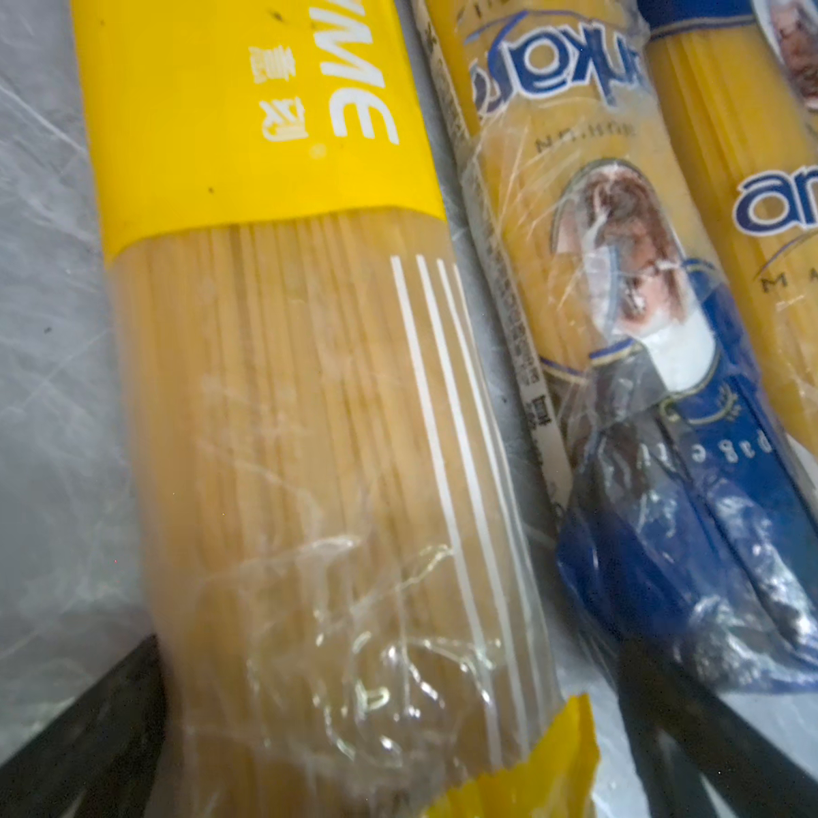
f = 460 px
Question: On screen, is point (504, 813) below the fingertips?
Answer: yes

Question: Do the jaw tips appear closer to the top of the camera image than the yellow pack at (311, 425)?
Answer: no

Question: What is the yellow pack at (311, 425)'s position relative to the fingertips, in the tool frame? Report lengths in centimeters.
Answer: left: 1.5 / up: 4.6 / forward: 1.2

